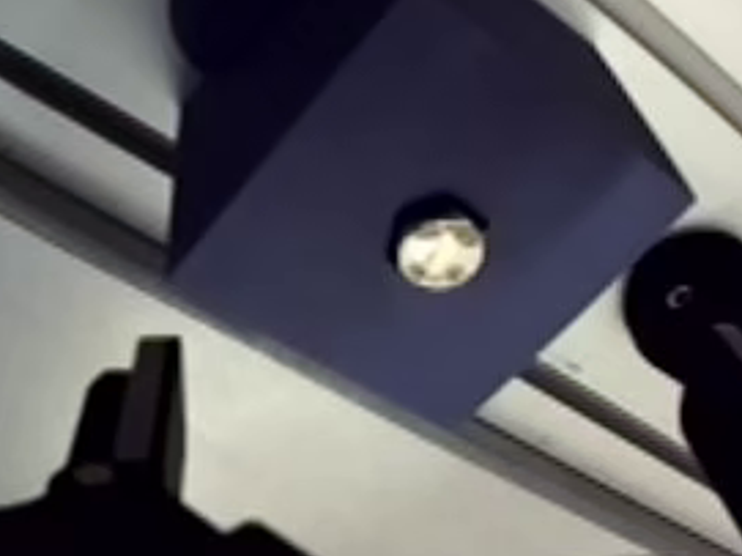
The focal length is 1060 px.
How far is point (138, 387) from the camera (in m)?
0.147
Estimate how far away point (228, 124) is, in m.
0.215
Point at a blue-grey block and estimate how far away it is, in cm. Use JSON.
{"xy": [398, 89], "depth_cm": 17.8}
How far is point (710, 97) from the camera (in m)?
0.264
